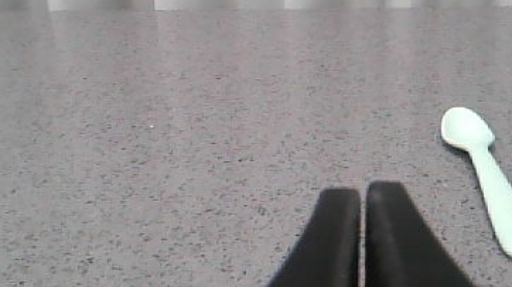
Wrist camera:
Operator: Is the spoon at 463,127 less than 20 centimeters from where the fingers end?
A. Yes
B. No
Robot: B. No
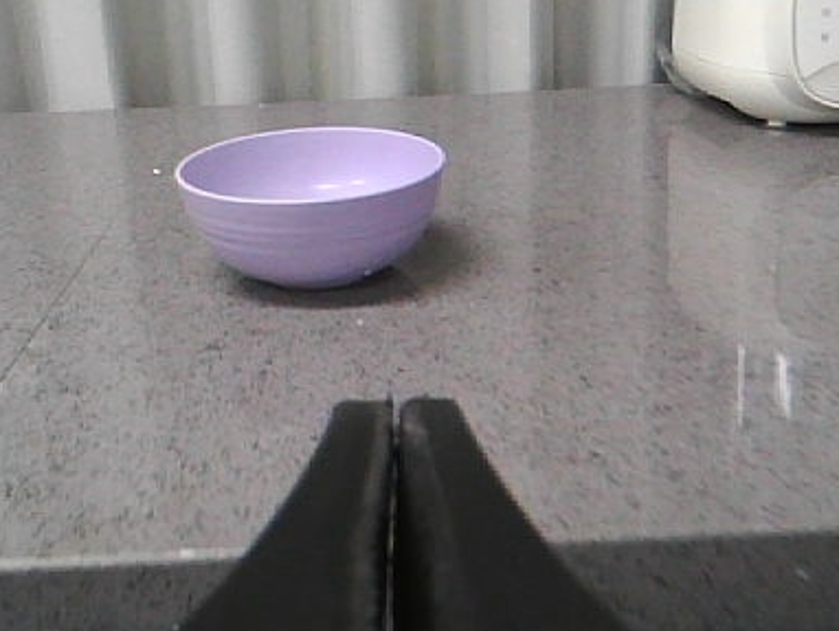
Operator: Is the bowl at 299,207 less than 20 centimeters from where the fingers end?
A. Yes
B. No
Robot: B. No
